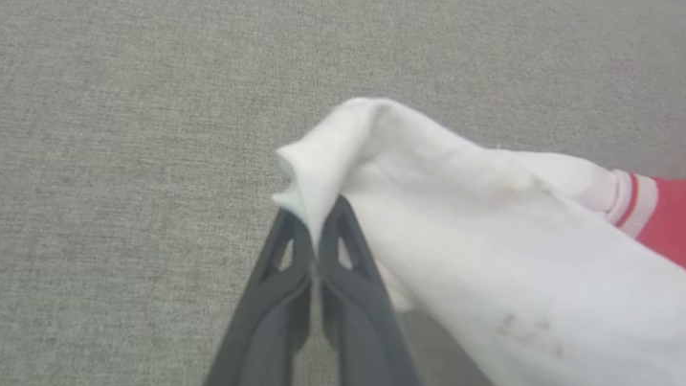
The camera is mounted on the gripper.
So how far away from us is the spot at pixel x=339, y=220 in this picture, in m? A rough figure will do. It's about 0.09m away.
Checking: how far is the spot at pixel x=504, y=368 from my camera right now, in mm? Maybe 107mm.
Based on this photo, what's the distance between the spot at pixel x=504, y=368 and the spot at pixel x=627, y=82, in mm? Roughly 244mm.
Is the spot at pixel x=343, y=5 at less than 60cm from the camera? yes
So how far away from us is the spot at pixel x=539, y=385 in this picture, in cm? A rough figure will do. Its depth is about 10cm.
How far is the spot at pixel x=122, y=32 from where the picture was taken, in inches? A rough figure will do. Somewhere near 9in.
